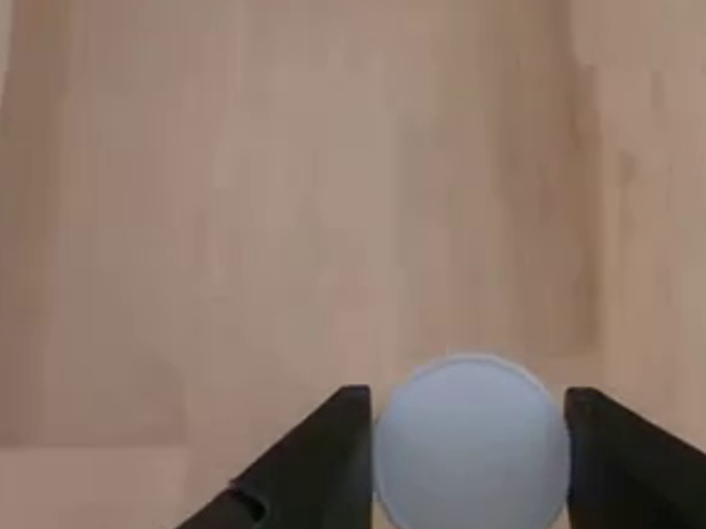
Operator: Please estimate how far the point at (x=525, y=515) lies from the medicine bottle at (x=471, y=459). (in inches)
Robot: 0.4 inches
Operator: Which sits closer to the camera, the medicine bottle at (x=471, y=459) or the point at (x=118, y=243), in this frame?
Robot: the medicine bottle at (x=471, y=459)
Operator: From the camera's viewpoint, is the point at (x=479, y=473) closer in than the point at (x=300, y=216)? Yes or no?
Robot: yes
